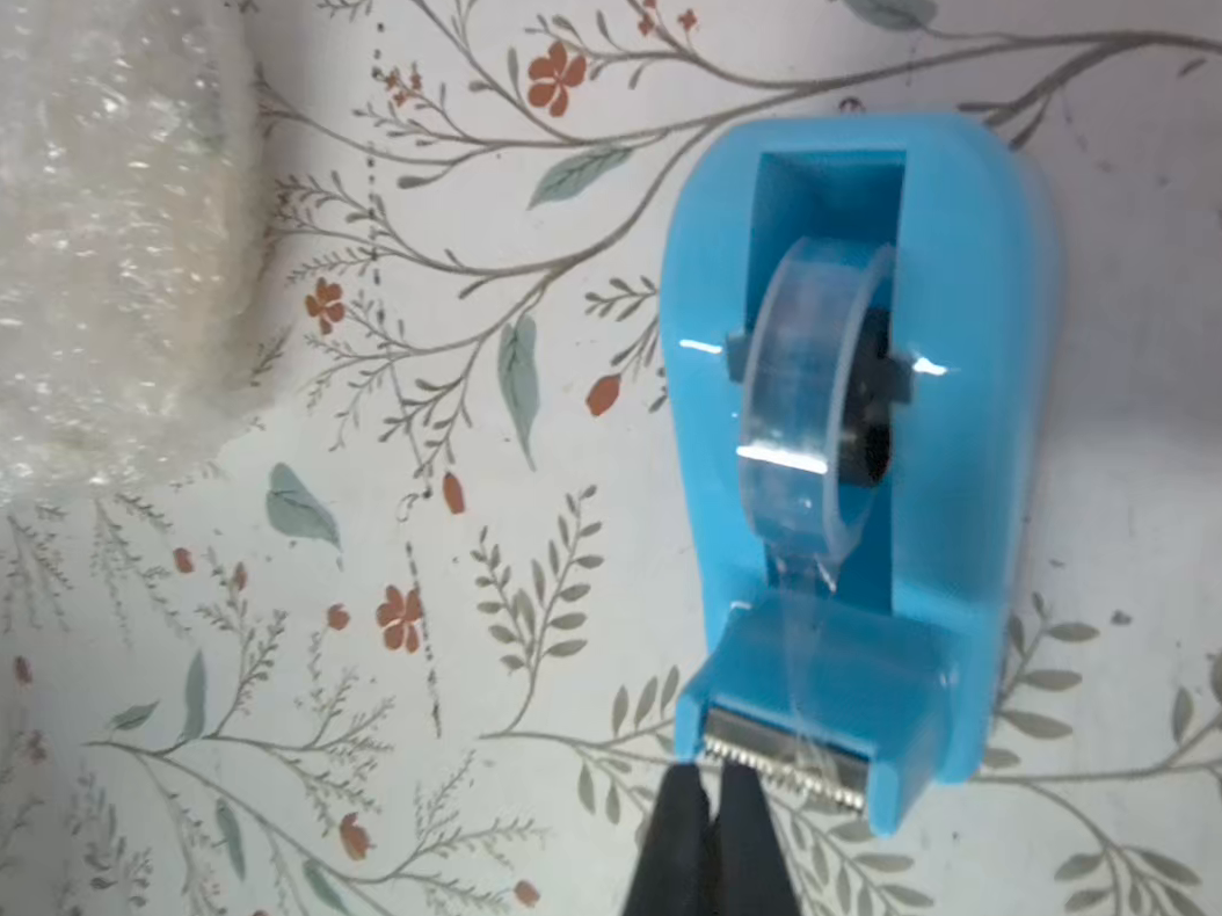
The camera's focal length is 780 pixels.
**which way would the blue tape dispenser located at x=894, y=320 have to go, left or right, to be in the middle of the frame horizontally?
a) left b) right**
a) left

**Does the blue tape dispenser located at x=894, y=320 stay within the width that fits between gripper fingers opened to 27 millimetres?
a) No b) Yes**
a) No

